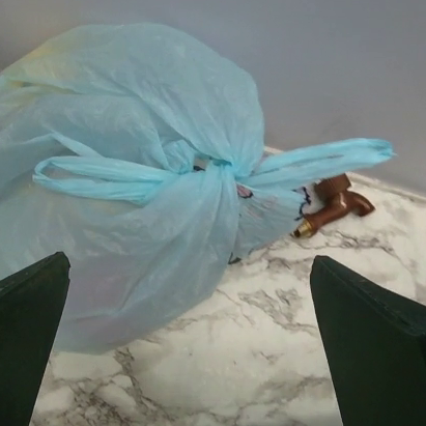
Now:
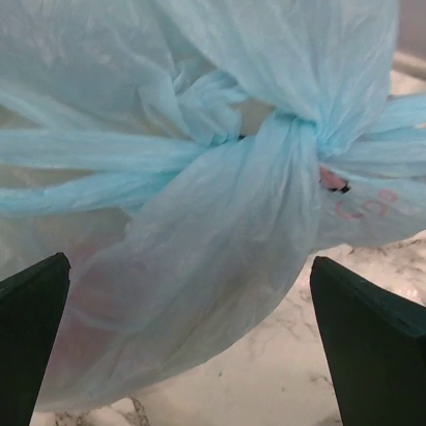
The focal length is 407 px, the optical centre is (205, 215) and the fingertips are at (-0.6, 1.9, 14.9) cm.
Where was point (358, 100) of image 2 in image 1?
[249, 150]
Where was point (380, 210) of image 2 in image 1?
[271, 206]
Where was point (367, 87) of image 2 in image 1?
[253, 145]
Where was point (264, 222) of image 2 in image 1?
[212, 211]
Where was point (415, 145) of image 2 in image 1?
[281, 172]
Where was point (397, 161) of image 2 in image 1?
[273, 181]
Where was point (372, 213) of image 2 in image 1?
[267, 208]
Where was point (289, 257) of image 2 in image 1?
[226, 234]
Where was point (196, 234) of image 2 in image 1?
[175, 215]
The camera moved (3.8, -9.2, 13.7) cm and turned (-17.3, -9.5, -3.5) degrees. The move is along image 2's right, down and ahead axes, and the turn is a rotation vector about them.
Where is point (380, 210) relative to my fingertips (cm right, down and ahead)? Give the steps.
Same point in image 1: (271, 206)
Lens distortion: small
With the camera's turn undone = (271, 206) rotated by (17.3, 9.5, 3.5) degrees = (354, 82)
Shift in y = 82 - 210 = -128 px
Pixels from centre = 82 - 215 = -133 px
Depth = (focal length · move down - pixels from centre · move ahead) / shift = (407 · (-9.2) - (-133) · 13.7) / (-128) = (-3744.4 - (-1822.1)) / (-128) = -1922.3 / (-128) = 15.0 cm
Right of the camera = (x - centre x) · depth / focal length = (380 - 205) · 15.0 / 407 = 6.4 cm
Down from the camera = (y - centre y) · depth / focal length = (210 - 215) · 15.0 / 407 = -0.2 cm
From the fingertips = (right, down, depth) - fingertips = (6.4, -0.2, 15.0) - (-0.6, 1.9, 14.9) = (7.0, -2.1, 0.1) cm
Between the fingers? no
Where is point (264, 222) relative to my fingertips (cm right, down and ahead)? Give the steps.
Same point in image 1: (212, 211)
Lens distortion: small
With the camera's turn undone = (212, 211) rotated by (17.3, 9.5, 3.5) degrees = (287, 85)
Shift in y = 85 - 222 = -137 px
Pixels from centre = 85 - 215 = -130 px
Depth = (focal length · move down - pixels from centre · move ahead) / shift = (407 · (-9.2) - (-130) · 13.7) / (-137) = (-3744.4 - (-1781)) / (-137) = -1963.4 / (-137) = 14.3 cm
Right of the camera = (x - centre x) · depth / focal length = (264 - 205) · 14.3 / 407 = 2.1 cm
Down from the camera = (y - centre y) · depth / focal length = (222 - 215) · 14.3 / 407 = 0.2 cm
From the fingertips = (right, down, depth) - fingertips = (2.1, 0.2, 14.3) - (-0.6, 1.9, 14.9) = (2.7, -1.7, -0.6) cm
Between the fingers? maybe
